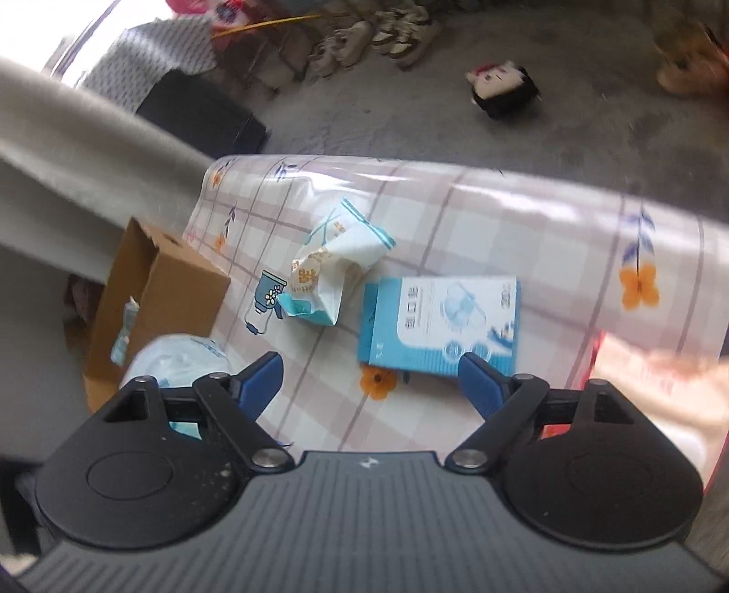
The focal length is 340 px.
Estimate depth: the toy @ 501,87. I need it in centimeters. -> Approximately 67.9cm
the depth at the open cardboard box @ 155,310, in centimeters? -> Approximately 37.6cm
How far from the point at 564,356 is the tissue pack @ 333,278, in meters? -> Approximately 0.193m
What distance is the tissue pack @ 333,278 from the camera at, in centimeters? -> Approximately 28.9cm
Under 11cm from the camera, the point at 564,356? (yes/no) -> No
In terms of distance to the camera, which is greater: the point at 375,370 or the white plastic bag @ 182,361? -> The white plastic bag @ 182,361
